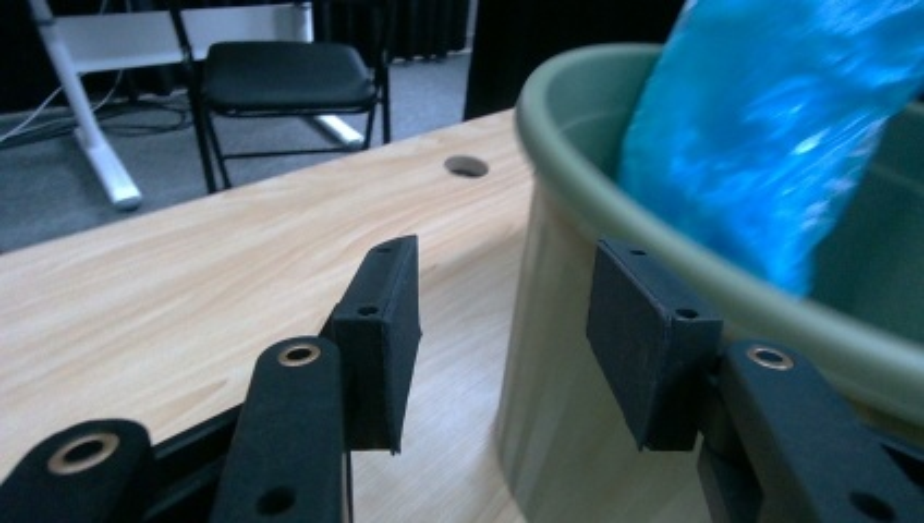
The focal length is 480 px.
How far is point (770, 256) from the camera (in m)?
0.171
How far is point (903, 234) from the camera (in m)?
0.223
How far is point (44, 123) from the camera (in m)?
1.546
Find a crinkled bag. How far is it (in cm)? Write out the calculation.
Location: (783, 77)
Endpoints: (670, 42), (871, 156)
Apparent size = sqrt((871 - 670)^2 + (156 - 42)^2) = 231 px
Actual size ≈ 8.7 cm
Distance from the camera = focal length * actual size / apparent size = 480 * 8.7 / 231 = 18.1 cm
